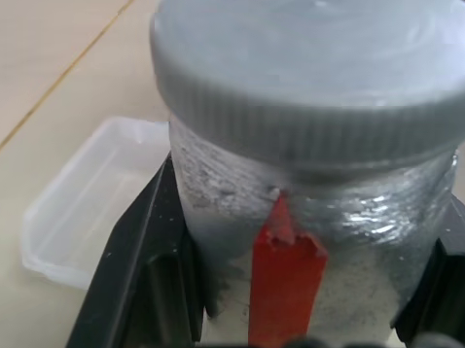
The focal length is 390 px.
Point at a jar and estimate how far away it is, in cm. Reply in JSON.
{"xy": [338, 130], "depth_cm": 4.9}
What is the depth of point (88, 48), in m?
0.432
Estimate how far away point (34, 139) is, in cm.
30.6
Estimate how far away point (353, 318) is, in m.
0.061
